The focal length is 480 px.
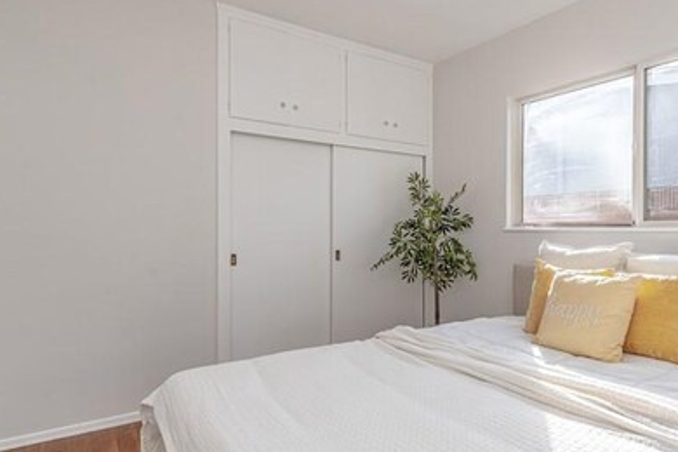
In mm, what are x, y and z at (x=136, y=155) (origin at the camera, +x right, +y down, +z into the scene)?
(-1141, -405, 3086)

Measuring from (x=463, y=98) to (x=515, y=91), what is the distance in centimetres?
56

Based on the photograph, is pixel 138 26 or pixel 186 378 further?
pixel 138 26

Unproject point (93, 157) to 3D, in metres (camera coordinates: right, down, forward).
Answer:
(-1.33, -0.38, 2.98)

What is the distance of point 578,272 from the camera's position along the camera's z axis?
2.16 metres

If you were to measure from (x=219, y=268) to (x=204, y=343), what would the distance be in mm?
483

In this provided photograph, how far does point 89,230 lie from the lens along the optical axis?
9.73ft

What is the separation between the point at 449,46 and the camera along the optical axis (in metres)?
3.71

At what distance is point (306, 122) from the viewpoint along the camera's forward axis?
360 centimetres

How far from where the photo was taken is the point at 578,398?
4.17 ft

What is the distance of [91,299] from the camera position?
2962 mm

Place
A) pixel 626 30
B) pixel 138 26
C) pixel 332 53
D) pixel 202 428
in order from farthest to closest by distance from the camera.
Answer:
pixel 332 53 > pixel 138 26 > pixel 626 30 > pixel 202 428

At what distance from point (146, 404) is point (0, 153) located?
167 centimetres

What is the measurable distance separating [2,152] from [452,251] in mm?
2689

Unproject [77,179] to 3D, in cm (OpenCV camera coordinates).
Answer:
(-139, -25, 294)

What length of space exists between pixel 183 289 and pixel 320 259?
3.22 ft

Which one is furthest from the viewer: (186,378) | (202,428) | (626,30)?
(626,30)

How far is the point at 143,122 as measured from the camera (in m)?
3.10

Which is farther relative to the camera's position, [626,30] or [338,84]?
[338,84]

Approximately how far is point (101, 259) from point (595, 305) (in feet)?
8.64

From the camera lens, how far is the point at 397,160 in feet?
13.2

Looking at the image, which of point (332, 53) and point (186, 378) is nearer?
point (186, 378)

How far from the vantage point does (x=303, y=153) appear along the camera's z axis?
366 centimetres
